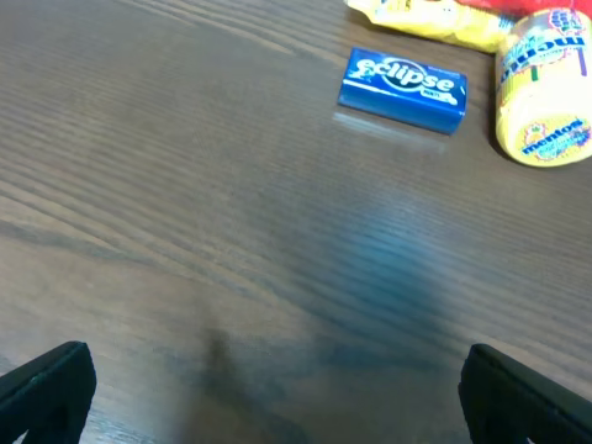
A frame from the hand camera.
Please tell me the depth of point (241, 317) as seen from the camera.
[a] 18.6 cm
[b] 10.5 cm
[a]
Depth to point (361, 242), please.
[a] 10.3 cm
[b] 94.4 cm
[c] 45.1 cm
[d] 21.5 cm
[d]
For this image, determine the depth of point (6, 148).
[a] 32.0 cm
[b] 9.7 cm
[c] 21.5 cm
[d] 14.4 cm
[c]
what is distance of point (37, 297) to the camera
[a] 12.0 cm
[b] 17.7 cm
[b]
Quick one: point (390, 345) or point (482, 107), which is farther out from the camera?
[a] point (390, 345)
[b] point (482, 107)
[b]
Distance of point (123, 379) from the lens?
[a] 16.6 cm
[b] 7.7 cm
[a]
